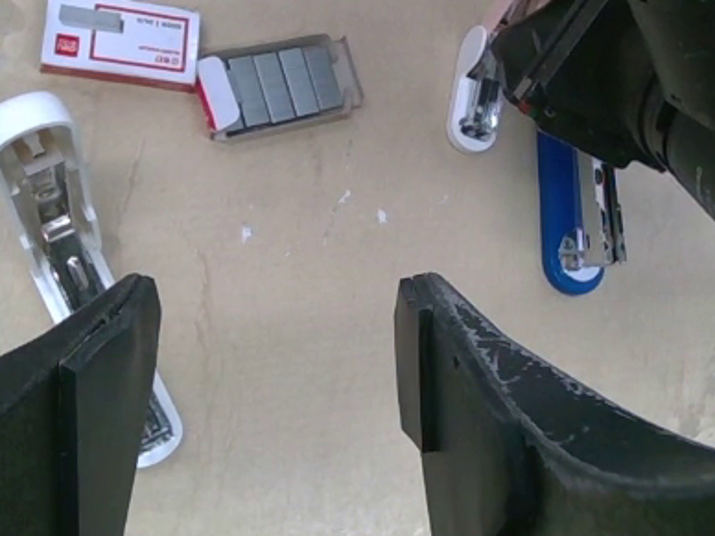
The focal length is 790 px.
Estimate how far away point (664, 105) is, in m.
0.262
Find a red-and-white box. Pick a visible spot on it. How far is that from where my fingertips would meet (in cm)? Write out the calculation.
Where the fingertips would meet: pixel (287, 292), depth ≈ 14.8 cm
Red-and-white box: pixel (118, 39), depth ≈ 35.7 cm
Forward = object depth - fingertip depth = 35.7 - 14.8 = 20.9 cm
Right of the fingertips ≈ -8.7 cm
Down from the fingertips ≈ -7.9 cm
Total distance = sqrt(forward^2 + right^2 + down^2) = sqrt(20.9^2 + (-8.7)^2 + (-7.9)^2) = 24.0 cm
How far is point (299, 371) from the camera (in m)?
0.371
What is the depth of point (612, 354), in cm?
43.3
